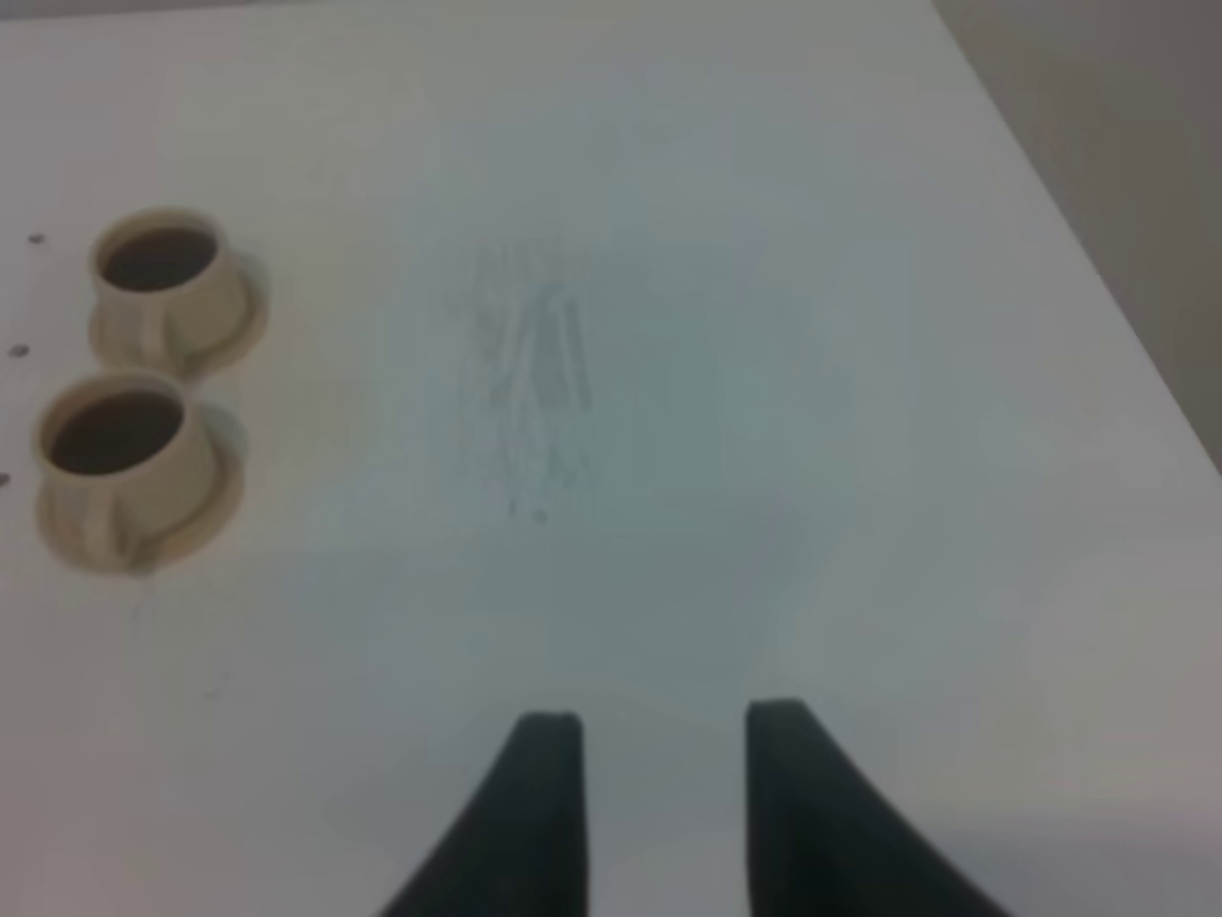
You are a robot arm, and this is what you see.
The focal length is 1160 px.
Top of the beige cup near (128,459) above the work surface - 5 centimeters
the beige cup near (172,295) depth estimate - 46 centimeters
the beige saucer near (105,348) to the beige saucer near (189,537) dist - 11 centimeters
